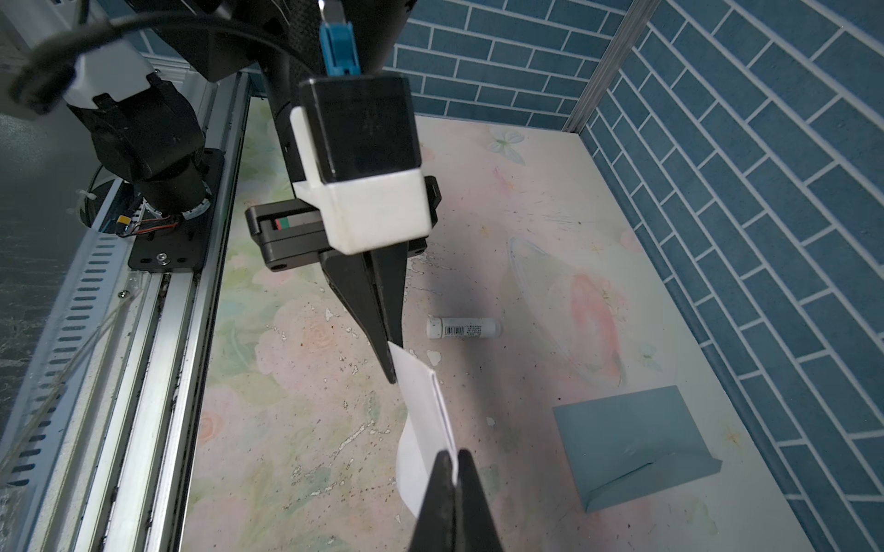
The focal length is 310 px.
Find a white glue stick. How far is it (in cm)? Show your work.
Position in the image: (440, 326)
Edge pixels: (426, 328), (501, 328)
Span in pixels = 501 - 426 = 75 px
Real span ≈ 10.4 cm
Depth = focal length × real span / span in pixels = 310 × 10.4 / 75 = 43.0 cm
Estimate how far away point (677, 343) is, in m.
0.518
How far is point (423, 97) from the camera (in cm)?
67.9
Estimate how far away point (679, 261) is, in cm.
58.3
